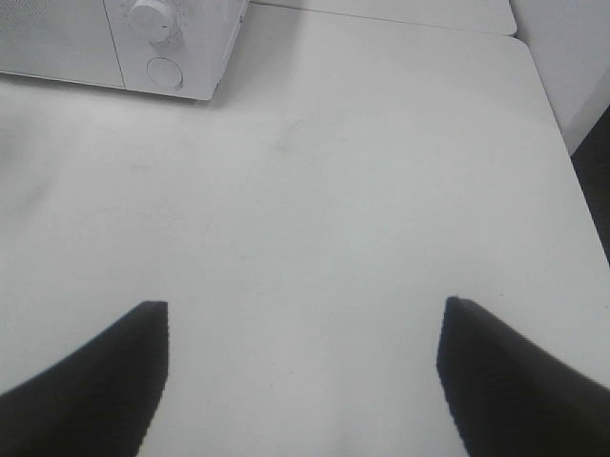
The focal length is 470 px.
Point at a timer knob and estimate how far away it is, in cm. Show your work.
Pixel: (153, 18)
Opposite edges: (130, 21), (177, 21)
Span in pixels = 177 - 130 = 47 px
Physical span ~ 4.1 cm
Distance from the camera = focal length * physical span / span in pixels = 470 * 4.1 / 47 = 41.0 cm
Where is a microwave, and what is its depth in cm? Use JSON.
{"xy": [157, 47], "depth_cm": 46.6}
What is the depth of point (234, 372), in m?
0.350
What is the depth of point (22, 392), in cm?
7.6
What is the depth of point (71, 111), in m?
0.506
